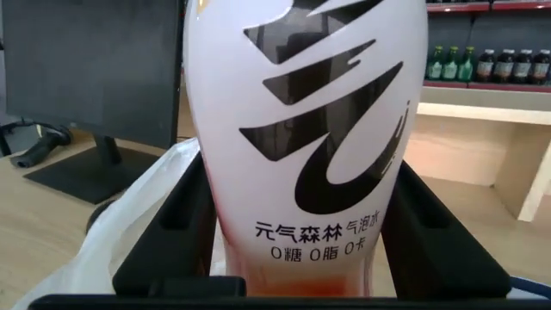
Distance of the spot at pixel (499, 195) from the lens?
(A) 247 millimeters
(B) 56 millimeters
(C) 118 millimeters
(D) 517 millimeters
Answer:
D
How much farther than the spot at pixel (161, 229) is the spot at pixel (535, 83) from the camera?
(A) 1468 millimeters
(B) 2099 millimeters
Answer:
A
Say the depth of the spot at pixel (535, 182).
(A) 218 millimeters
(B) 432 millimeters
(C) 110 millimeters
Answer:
B
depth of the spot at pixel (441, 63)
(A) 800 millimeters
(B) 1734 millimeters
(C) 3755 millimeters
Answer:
B
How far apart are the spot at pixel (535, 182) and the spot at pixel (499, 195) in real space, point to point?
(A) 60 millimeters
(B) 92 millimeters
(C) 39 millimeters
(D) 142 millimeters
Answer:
B
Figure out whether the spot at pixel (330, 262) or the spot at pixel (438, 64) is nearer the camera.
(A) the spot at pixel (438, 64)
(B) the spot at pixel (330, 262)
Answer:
B
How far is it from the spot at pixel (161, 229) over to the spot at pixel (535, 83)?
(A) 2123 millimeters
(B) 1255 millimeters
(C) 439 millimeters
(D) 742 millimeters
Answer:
A
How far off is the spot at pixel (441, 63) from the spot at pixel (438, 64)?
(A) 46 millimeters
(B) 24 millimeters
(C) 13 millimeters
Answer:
A
